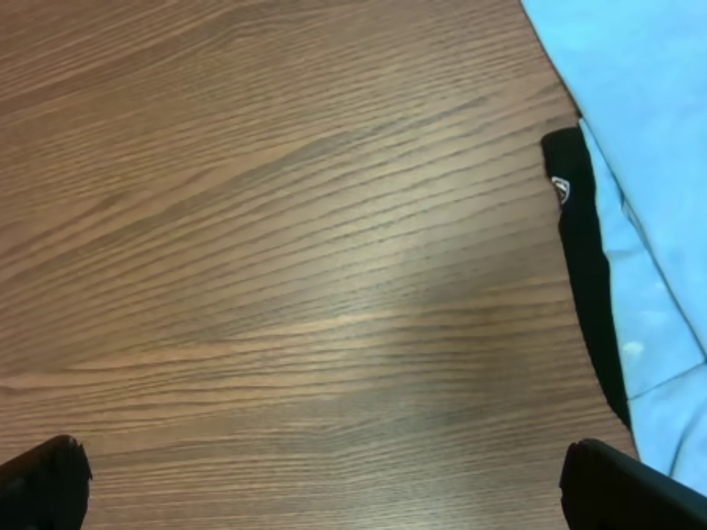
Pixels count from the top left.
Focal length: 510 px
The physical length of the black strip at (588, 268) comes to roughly 0.175 meters.
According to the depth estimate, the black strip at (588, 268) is 0.302 meters from the camera.
